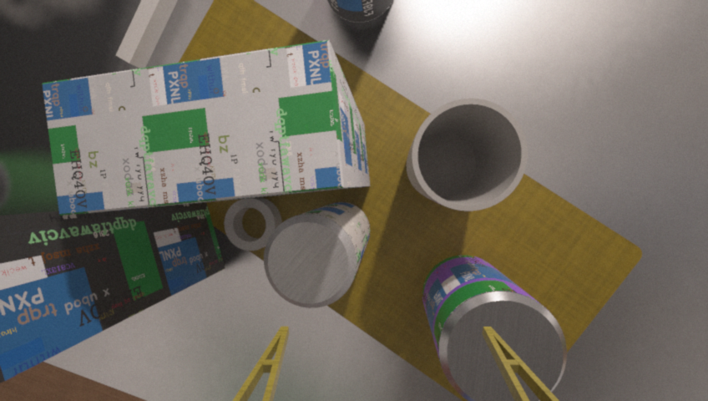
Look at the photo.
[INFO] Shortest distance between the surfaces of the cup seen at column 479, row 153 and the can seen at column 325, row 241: 5.0 cm
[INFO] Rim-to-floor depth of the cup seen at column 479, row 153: 9.6 cm
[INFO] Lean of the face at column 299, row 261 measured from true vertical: 90°
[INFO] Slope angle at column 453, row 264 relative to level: 90°
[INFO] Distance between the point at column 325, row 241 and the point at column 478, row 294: 10.0 cm
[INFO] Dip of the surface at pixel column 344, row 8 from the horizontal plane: 90°
